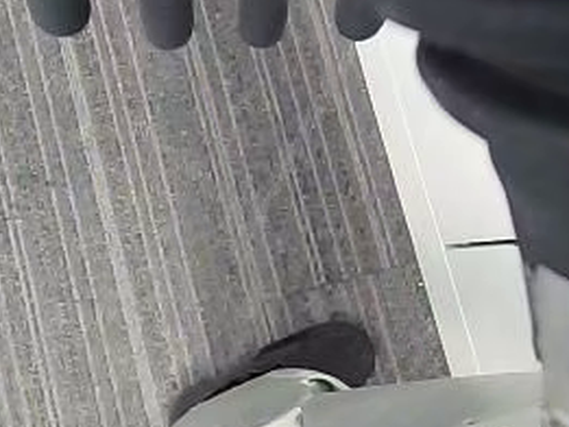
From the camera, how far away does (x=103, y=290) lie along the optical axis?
60.7 cm

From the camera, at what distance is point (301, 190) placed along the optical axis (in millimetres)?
609

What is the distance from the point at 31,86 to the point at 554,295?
60.2 cm

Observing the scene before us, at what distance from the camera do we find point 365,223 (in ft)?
2.01

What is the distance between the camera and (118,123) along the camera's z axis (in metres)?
0.61

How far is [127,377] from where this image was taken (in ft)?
2.00

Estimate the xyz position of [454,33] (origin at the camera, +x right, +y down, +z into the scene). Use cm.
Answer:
(1.8, -1.9, 6.6)

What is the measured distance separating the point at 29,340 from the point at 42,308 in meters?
0.03

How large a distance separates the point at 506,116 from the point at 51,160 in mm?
589

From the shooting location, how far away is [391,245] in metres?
0.61

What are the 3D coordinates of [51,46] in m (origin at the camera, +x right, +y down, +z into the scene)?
(-0.216, -0.155, 0.608)

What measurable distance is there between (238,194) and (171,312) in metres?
0.12

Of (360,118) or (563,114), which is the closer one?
(563,114)

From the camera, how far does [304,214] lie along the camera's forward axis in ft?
2.00

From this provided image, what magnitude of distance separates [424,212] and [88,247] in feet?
0.98

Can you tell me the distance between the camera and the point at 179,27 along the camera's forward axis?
0.19 metres

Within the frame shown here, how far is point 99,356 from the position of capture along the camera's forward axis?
23.91 inches

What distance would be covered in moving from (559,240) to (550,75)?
0.02 meters

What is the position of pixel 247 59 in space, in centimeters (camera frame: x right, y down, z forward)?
(-3.5, -14.6, 61.1)

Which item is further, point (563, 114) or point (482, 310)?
point (482, 310)
